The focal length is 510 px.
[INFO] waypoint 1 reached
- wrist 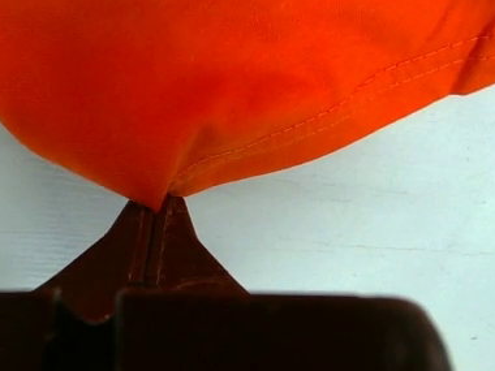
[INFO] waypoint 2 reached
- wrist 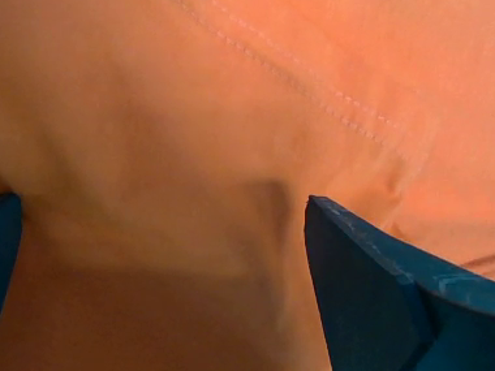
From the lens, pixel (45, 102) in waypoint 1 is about 5.2 in away.
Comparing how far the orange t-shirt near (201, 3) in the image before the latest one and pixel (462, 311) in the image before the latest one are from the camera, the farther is pixel (462, 311) in the image before the latest one.
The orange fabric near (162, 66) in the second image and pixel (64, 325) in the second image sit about 3.2 in from each other.
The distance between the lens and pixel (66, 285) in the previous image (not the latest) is 3.2 in.
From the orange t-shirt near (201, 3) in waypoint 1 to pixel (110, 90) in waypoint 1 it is 1.3 in.
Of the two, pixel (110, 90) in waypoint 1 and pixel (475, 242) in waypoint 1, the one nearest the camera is pixel (110, 90) in waypoint 1.
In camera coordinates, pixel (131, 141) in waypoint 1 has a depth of 5.6 in.
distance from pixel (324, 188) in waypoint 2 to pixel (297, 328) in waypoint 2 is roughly 1.9 in
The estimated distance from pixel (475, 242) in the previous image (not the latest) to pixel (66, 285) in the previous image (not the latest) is 7.2 in.
